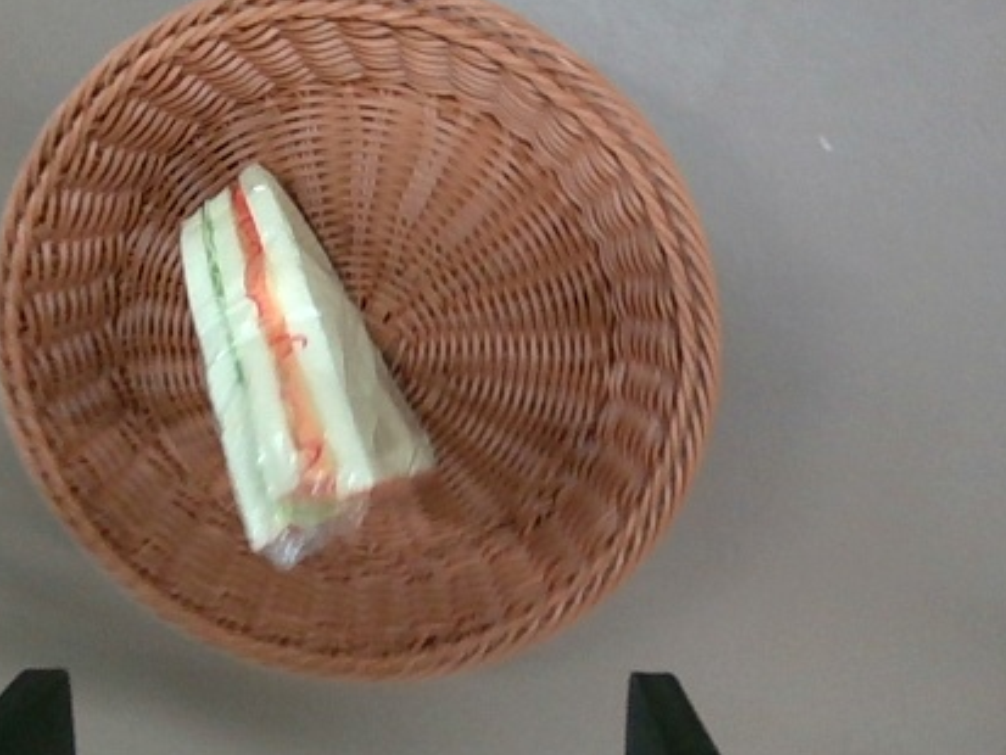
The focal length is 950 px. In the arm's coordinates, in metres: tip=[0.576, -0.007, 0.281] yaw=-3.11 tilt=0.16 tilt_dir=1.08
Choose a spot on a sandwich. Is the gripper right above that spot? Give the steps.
Sandwich: pixel (288, 373)
Where the gripper would land: (442, 326)
Gap right in the image ~ -0.050 m
Gap up in the image ~ 0.003 m
Image right, in the arm's axes = (cos(yaw), sin(yaw)) = (cos(-3.11), sin(-3.11)) = (-1.000, -0.032)
Image up, in the arm's axes = (-sin(yaw), cos(yaw)) = (0.032, -1.000)
Move = gap right * image right + gap up * image up = -0.050 * (-1.000, -0.032) + 0.003 * (0.032, -1.000) = (0.050, -0.001) m
Goal = tip + move = (0.576, -0.007) + (0.050, -0.001) = (0.626, -0.008) m
Distance to move = sqrt(0.050**2 + (-0.001)**2) = 0.050 m
Lined up (within 0.02 m)? 0.050 >= 0.02, so no
